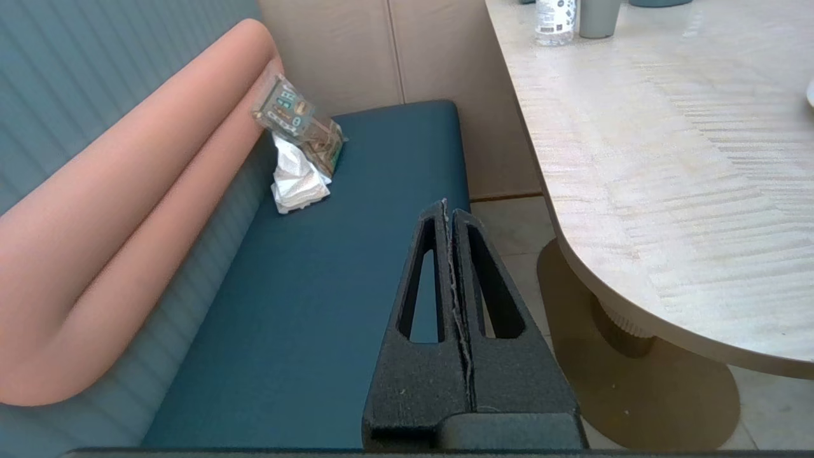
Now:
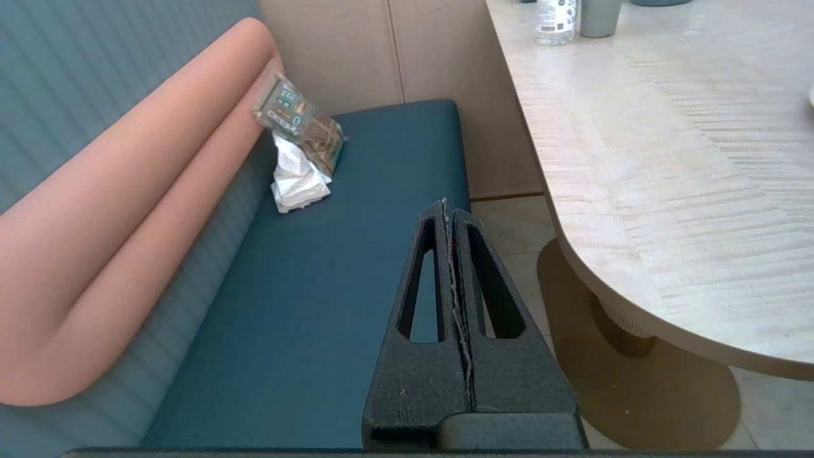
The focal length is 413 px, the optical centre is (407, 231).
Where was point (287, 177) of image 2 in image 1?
[287, 178]
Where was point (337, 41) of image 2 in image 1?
[337, 41]
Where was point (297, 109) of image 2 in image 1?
[297, 110]
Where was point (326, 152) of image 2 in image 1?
[326, 153]
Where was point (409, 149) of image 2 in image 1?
[409, 149]
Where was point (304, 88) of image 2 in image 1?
[304, 88]
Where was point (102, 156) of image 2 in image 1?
[103, 157]
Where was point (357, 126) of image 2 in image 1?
[357, 127]
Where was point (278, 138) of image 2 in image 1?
[278, 139]
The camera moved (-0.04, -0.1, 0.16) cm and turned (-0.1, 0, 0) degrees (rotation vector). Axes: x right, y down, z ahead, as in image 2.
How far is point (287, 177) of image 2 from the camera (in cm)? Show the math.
In image 1: (287, 178)
Lens distortion: small
With the camera's turn undone = (287, 178) rotated by (0.1, 0, 0) degrees = (287, 177)
Disparity in x = 287 - 287 = 0 px, too small to triangulate
Depth ≈ 105.6 cm
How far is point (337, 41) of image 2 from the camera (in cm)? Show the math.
In image 1: (337, 41)
Lens distortion: small
With the camera's turn undone = (337, 41) rotated by (0.1, 0, 0) degrees = (337, 40)
Disparity in y = 40 - 41 = -1 px, too small to triangulate
Depth ≈ 136.3 cm
